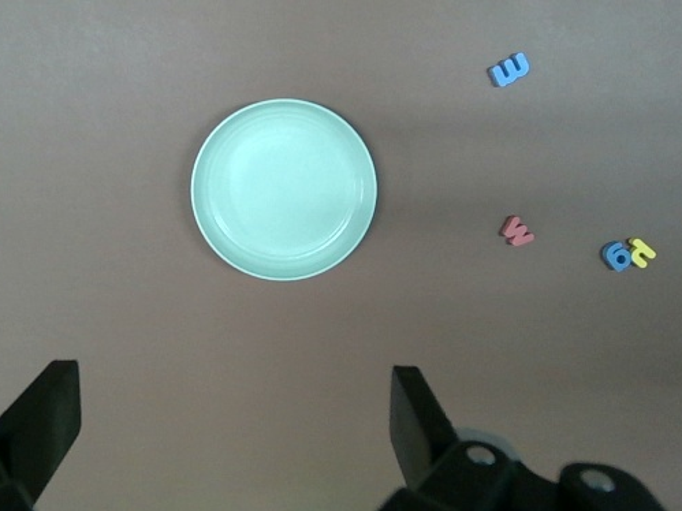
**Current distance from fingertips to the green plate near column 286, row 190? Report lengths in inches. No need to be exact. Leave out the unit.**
17

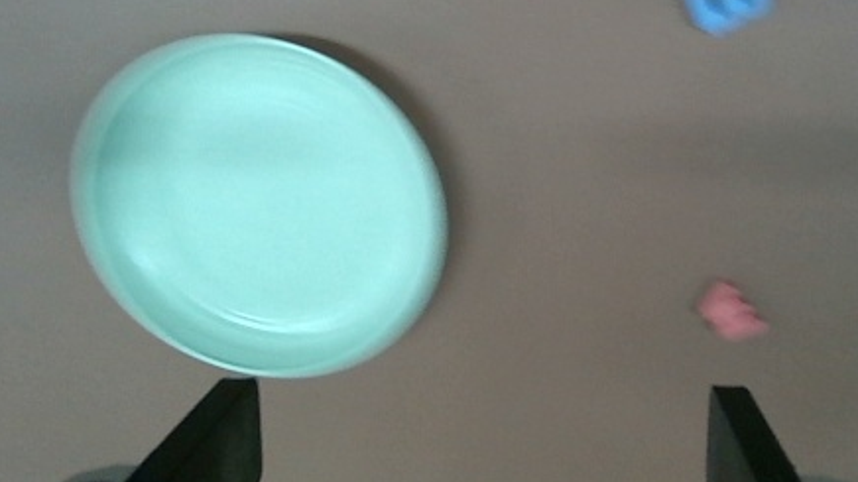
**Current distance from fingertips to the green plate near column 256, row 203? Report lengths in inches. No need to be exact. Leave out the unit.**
12

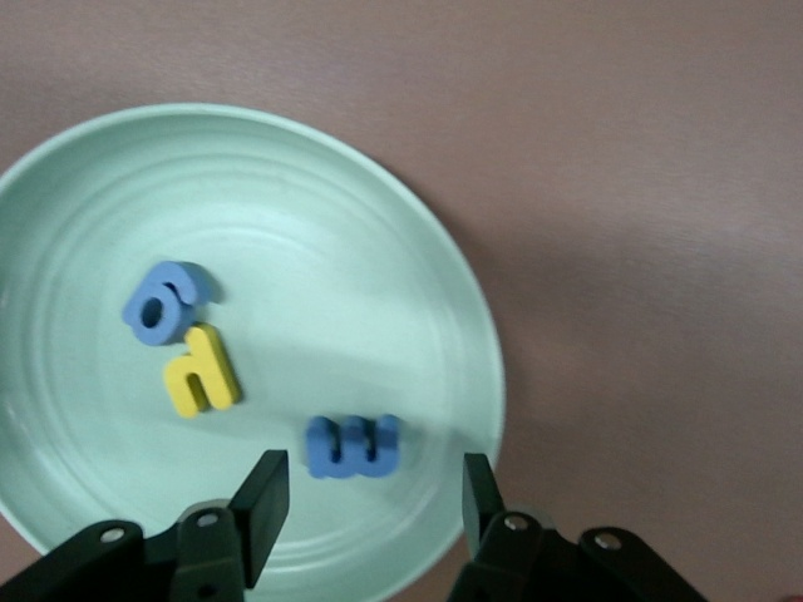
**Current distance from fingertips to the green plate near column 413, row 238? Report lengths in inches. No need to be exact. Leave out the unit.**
3

